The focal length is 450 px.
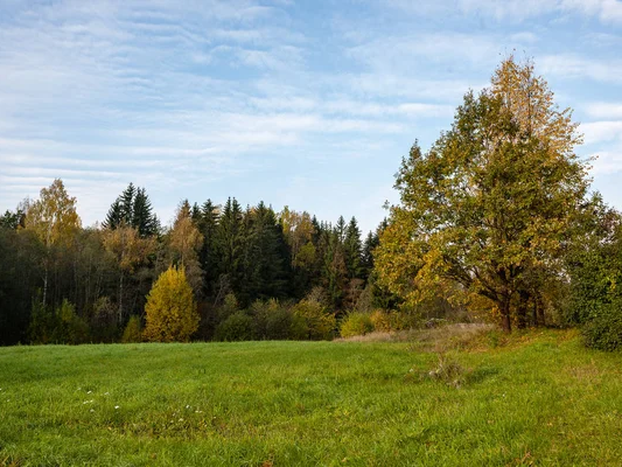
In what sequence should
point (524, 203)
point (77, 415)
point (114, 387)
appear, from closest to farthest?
point (77, 415) < point (114, 387) < point (524, 203)

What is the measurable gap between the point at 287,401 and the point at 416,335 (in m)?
16.4

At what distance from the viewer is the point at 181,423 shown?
845 cm

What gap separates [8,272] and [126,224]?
23.3 m

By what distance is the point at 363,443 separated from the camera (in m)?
6.76

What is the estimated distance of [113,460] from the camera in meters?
6.18

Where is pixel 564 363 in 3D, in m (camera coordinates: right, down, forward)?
(6.95, 3.57, 12.34)

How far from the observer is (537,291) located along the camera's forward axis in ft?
61.5

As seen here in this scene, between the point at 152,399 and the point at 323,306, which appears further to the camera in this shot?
the point at 323,306

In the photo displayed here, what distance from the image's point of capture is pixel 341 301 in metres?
74.6

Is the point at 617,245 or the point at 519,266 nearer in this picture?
the point at 617,245

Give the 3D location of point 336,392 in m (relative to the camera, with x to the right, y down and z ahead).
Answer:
(0.60, 3.76, 10.58)

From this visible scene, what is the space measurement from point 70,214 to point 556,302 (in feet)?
161

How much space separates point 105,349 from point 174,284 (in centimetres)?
2418

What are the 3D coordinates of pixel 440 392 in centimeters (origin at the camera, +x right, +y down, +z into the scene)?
(284, 350, 985)

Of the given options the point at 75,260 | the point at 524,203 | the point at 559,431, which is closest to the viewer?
the point at 559,431

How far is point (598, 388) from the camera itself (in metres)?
9.01

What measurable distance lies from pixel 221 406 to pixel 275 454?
3491 millimetres

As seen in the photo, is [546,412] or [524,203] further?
[524,203]

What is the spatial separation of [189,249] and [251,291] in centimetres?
1244

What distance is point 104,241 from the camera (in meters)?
55.7

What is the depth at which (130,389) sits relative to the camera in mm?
11442

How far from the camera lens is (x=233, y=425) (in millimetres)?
8329
